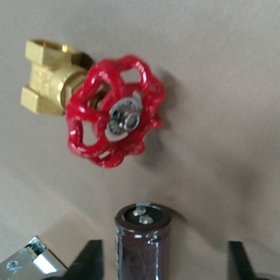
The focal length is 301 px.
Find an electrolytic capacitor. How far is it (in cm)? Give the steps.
Pixel: (142, 264)
Edge pixels: (117, 262), (168, 264)
Size in pixels = √((168 - 117)² + (264 - 262)²) = 51 px
Real size ≈ 2.7 cm
Distance from the camera = focal length · real size / size in pixels = 301 · 2.7 / 51 = 15.9 cm
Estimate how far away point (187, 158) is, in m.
0.159
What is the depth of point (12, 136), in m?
0.195
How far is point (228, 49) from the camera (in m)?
0.136
